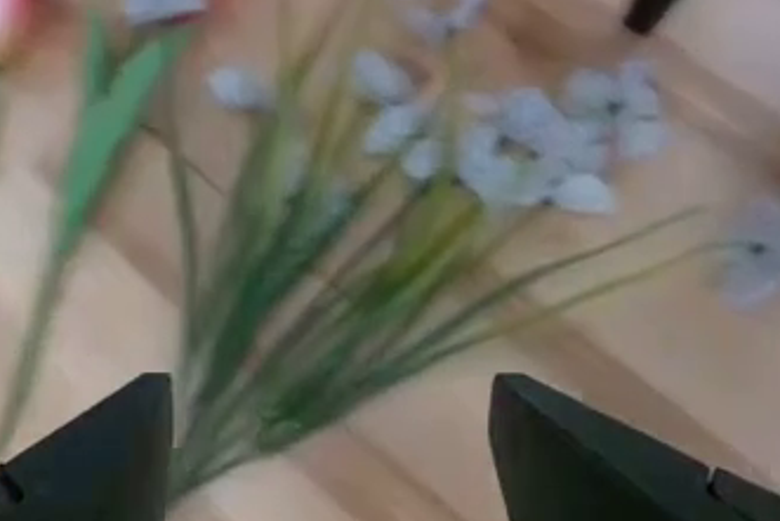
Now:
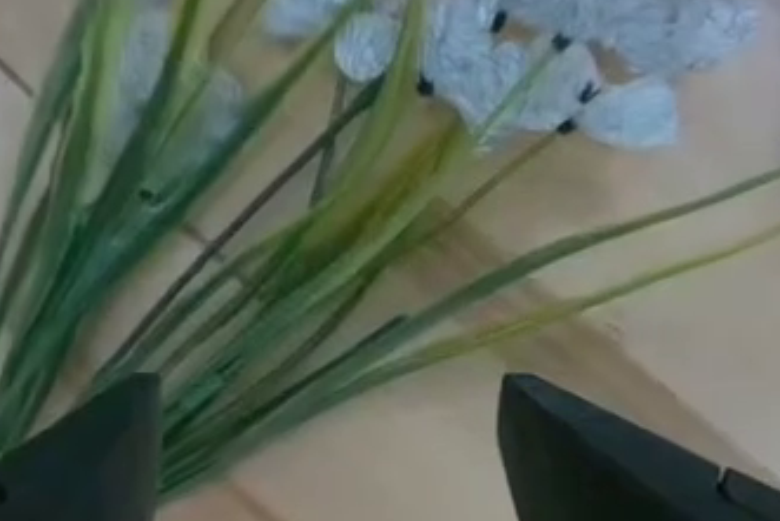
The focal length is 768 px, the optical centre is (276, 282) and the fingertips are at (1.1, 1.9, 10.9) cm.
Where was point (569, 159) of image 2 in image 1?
[548, 221]
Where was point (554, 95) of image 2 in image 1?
[536, 184]
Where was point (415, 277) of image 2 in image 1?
[455, 293]
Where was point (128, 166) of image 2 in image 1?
[282, 233]
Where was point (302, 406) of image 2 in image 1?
[390, 376]
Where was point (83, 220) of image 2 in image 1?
[255, 266]
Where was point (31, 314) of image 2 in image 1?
[224, 323]
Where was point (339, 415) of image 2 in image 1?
[413, 381]
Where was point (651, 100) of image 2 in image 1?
[597, 184]
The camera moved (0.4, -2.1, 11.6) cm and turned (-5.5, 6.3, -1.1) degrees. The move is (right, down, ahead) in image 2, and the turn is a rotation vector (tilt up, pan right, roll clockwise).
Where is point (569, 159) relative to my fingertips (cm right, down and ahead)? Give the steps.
In image 1: (548, 221)
Lens distortion: small
Corrected for the turn = (548, 221) rotated by (5.5, -6.3, 1.1) degrees = (460, 153)
Disparity in x = 460 - 569 = -109 px
Pixels from centre = 460 - 276 = 184 px
Depth = (focal length * move right - pixels from centre * move ahead) / disparity = (768 * 0.4 - 184 * 11.6) / (-109) = (307.2 - 2134.4) / (-109) = -1827.2 / (-109) = 16.8 cm
Right of the camera = (x - centre x) * depth / focal length = (569 - 276) * 16.8 / 768 = 6.4 cm
Down from the camera = (y - centre y) * depth / focal length = (159 - 282) * 16.8 / 768 = -2.7 cm
Offset = (right, down, depth) - fingertips = (6.4, -2.7, 16.8) - (1.1, 1.9, 10.9) = (5.3, -4.6, 5.9) cm
Would the fingertips close on that exact spot? no
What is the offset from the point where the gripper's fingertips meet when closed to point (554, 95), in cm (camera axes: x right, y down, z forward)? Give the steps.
In image 1: (536, 184)
Lens distortion: small
Corrected for the turn = (536, 184) rotated by (5.5, -6.3, 1.1) degrees = (451, 116)
Disparity in x = 451 - 554 = -103 px
Pixels from centre = 451 - 276 = 175 px
Depth = (focal length * move right - pixels from centre * move ahead) / disparity = (768 * 0.4 - 175 * 11.6) / (-103) = (307.2 - 2030) / (-103) = -1722.8 / (-103) = 16.7 cm
Right of the camera = (x - centre x) * depth / focal length = (554 - 276) * 16.7 / 768 = 6.0 cm
Down from the camera = (y - centre y) * depth / focal length = (95 - 282) * 16.7 / 768 = -4.1 cm
Offset = (right, down, depth) - fingertips = (6.0, -4.1, 16.7) - (1.1, 1.9, 10.9) = (4.9, -6.0, 5.8) cm
Would the fingertips close on that exact spot? no
